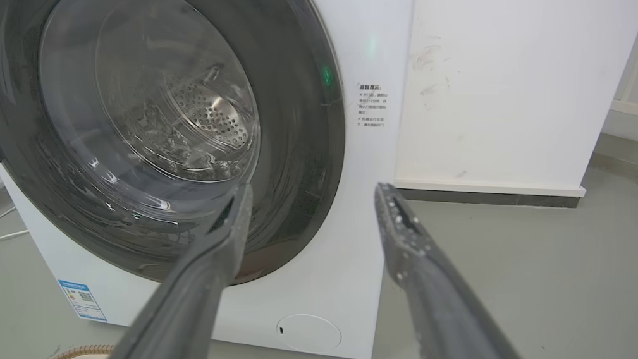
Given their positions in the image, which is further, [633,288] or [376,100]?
[633,288]

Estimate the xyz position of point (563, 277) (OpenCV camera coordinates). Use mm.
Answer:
(612, 245, 783)

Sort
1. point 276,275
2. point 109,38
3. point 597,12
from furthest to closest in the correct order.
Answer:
point 597,12, point 276,275, point 109,38

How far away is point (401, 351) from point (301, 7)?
25.55 inches

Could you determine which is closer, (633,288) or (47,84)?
(47,84)

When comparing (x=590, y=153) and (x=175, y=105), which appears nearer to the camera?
(x=175, y=105)

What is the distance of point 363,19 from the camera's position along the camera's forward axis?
0.989 ft

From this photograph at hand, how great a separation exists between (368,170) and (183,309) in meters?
0.33

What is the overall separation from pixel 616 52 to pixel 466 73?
1.198 feet

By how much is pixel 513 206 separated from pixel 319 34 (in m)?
1.03

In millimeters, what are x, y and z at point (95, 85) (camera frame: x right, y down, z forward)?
(-312, -131, 413)

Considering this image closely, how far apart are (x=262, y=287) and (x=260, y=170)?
240 mm

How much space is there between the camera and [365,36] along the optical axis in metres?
0.31

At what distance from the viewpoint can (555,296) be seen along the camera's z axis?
73.6 cm

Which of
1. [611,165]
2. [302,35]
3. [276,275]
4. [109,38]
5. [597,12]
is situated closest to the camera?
[302,35]

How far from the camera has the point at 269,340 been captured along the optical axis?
0.60 meters

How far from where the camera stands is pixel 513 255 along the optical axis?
2.805ft

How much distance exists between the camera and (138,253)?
0.46m

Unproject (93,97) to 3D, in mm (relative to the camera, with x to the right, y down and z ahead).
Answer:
(-320, -116, 420)

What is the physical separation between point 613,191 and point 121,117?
149.2cm

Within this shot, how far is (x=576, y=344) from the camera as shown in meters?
0.63

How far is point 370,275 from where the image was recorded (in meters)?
0.47

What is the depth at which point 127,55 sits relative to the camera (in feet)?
1.26
